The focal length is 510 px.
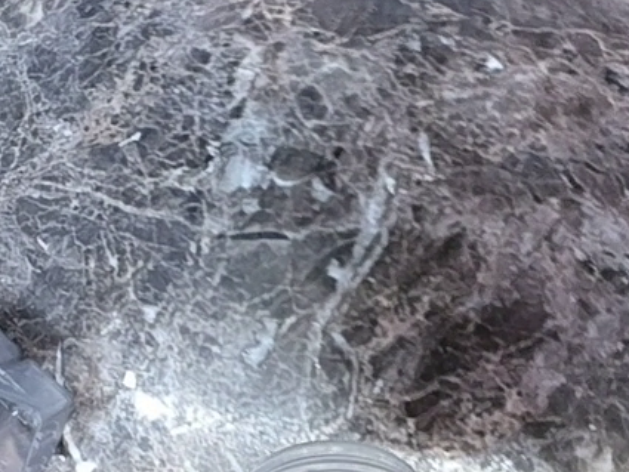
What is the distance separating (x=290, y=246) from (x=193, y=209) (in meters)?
0.032

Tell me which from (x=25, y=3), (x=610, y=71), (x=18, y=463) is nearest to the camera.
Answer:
(x=610, y=71)

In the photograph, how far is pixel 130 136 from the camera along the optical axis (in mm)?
152

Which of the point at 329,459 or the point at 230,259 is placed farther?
the point at 230,259

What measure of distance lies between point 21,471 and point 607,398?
0.190 meters

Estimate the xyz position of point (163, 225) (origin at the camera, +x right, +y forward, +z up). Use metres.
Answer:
(-0.046, 0.150, 0.003)

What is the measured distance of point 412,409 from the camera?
13.5 cm

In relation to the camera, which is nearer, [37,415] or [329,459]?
[329,459]

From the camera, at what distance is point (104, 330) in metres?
0.156

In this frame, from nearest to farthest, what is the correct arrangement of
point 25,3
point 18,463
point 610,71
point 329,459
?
point 329,459 < point 610,71 < point 18,463 < point 25,3

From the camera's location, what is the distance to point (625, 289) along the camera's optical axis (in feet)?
0.398

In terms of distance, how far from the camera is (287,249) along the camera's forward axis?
0.465ft

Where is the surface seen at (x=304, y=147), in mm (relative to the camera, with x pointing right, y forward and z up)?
(-3, 140, 25)

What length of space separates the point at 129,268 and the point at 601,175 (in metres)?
0.142

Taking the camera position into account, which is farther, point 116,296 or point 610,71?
point 116,296

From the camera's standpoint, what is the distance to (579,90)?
0.123 meters

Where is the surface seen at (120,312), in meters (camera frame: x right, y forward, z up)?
(-0.063, 0.154, -0.024)

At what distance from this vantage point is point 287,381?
0.467 ft

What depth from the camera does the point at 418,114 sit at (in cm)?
13.3

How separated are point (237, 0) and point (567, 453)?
6.60 inches

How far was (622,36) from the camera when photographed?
12.0 centimetres

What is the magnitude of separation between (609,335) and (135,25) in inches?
6.83

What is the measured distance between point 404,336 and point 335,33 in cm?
8.8
